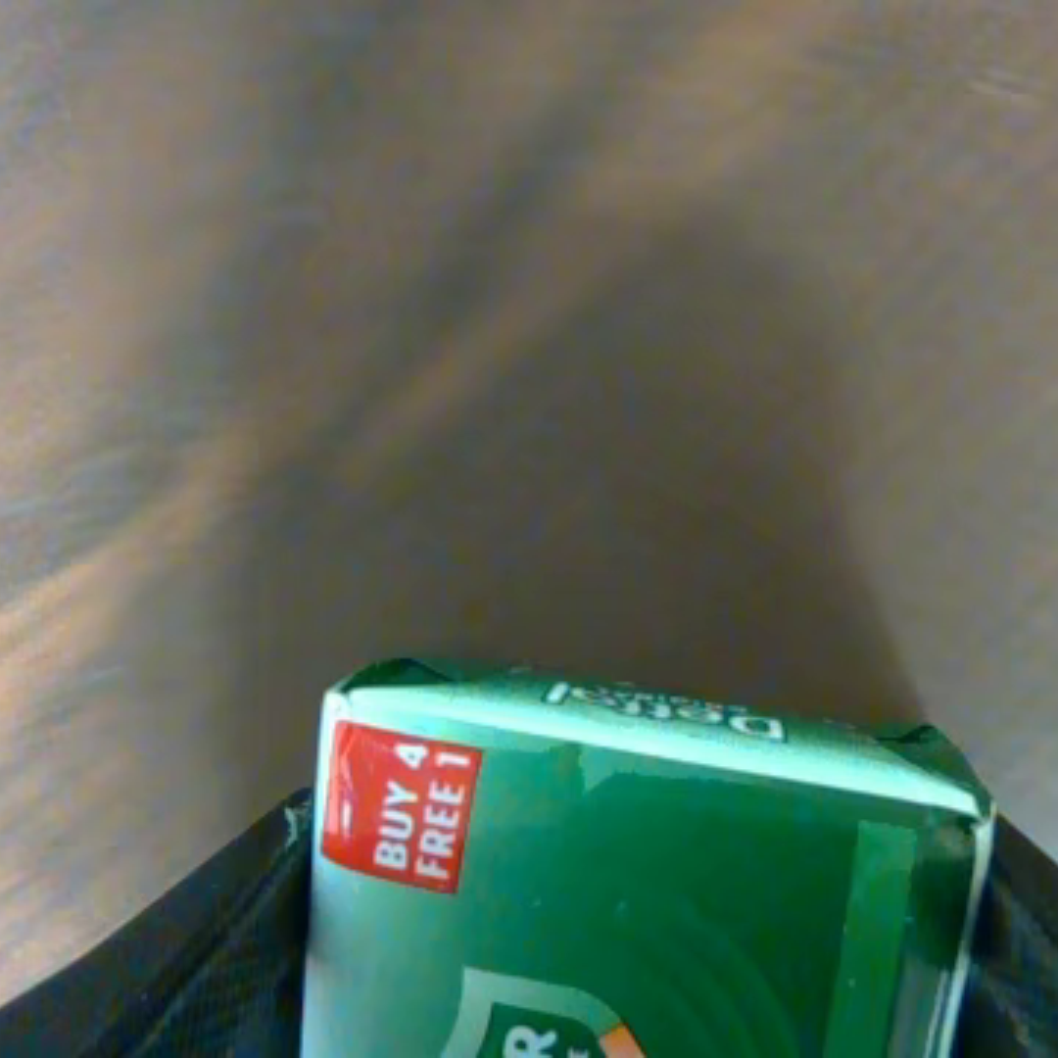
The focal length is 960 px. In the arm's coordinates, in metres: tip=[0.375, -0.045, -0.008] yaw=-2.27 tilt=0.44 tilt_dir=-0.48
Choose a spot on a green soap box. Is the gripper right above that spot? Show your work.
Green soap box: at (650, 880)
Going straight down, the gripper lands at: (624, 874)
Gap right in the picture ≈ 0.005 m
Gap up in the picture ≈ 0.007 m
Picture right, in the arm's axes = (cos(yaw), sin(yaw)) = (cos(-2.27), sin(-2.27)) = (-0.644, -0.765)
Picture up, in the arm's axes = (-sin(yaw), cos(yaw)) = (0.765, -0.644)
Move = gap right × picture right + gap up × picture up = 0.005 × (-0.644, -0.765) + 0.007 × (0.765, -0.644) = (0.002, -0.008) m
Target = tip + move = (0.375, -0.045) + (0.002, -0.008) = (0.377, -0.053) m
Distance to move = √(0.002² + (-0.008)²) = 0.008 m
Lined up (within 0.02 m)? 0.008 < 0.02, so yes
